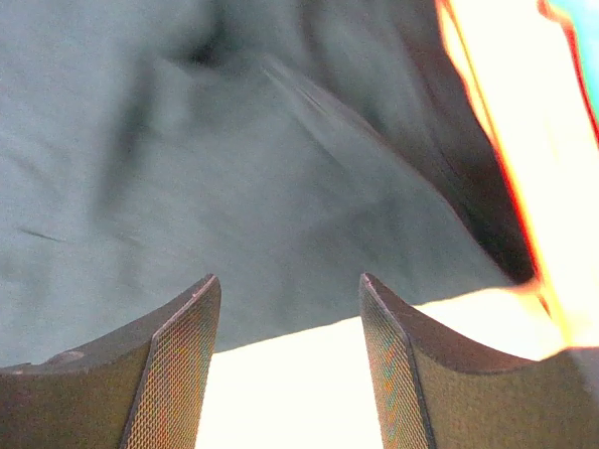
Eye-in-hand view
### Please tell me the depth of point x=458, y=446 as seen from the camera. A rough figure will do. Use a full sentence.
Point x=458, y=446 lies at roughly 6 centimetres from the camera.

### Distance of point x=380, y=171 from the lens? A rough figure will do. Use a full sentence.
Relative to the camera, point x=380, y=171 sits at a depth of 21 centimetres.

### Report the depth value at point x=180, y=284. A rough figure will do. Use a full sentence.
Point x=180, y=284 sits 26 centimetres from the camera.

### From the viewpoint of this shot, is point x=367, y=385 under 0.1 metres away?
No

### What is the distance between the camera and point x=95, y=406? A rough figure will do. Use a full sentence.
Point x=95, y=406 has a depth from the camera of 6 centimetres.

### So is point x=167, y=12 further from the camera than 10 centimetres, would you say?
Yes

